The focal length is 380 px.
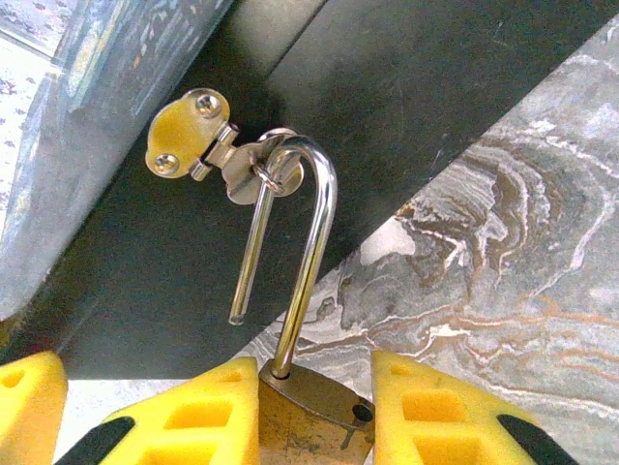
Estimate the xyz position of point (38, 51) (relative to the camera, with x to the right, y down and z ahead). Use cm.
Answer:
(-42.9, -28.5, 58.8)

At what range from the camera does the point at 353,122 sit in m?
0.097

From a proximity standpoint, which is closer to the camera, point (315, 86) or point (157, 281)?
point (315, 86)

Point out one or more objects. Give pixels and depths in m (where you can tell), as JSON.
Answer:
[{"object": "shackle", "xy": [314, 223]}, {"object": "padlock", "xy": [308, 412], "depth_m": 0.077}, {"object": "hasp", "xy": [205, 145], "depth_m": 0.080}]

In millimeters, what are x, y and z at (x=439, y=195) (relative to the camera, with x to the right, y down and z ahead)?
(41, -12, 122)

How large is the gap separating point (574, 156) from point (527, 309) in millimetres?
42

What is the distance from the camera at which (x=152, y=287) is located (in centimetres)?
10.9

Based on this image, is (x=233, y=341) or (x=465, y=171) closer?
(x=465, y=171)

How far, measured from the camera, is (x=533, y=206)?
0.334 ft

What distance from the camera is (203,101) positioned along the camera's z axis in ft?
0.243

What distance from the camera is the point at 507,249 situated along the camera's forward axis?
103 mm

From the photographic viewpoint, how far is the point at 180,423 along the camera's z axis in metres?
0.069

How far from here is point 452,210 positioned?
4.62 inches

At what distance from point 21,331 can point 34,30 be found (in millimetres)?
659

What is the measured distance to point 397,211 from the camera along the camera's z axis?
0.131 metres

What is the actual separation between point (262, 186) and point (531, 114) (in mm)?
81

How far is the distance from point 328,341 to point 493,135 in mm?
88

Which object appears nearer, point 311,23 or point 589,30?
point 311,23
